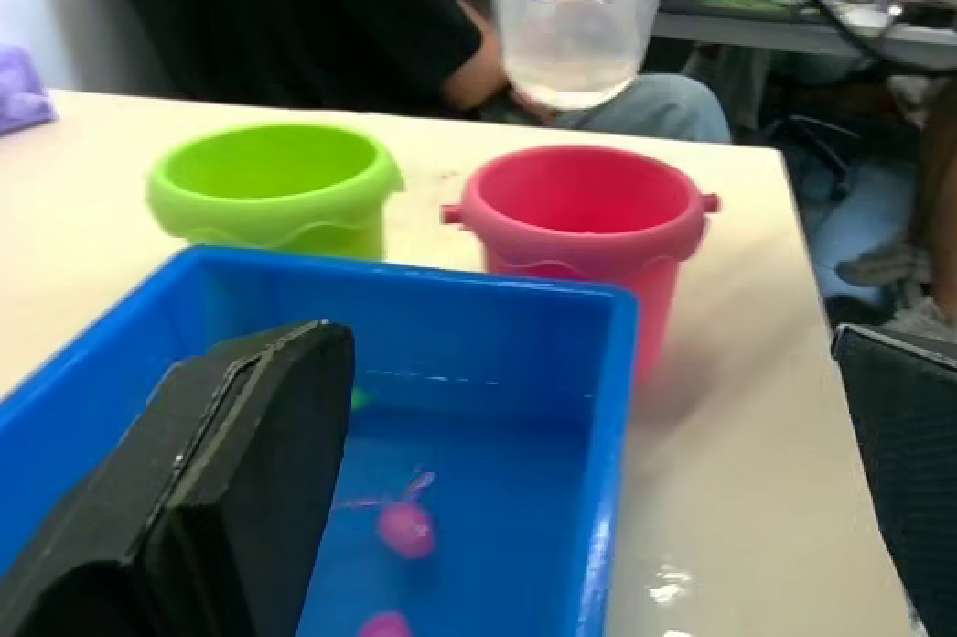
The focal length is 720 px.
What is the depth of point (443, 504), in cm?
26.9
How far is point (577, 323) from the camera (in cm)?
28.2
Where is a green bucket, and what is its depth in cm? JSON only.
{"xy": [313, 202], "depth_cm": 31.2}
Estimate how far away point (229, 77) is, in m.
0.882
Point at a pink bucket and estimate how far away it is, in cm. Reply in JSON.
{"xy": [599, 215], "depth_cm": 38.7}
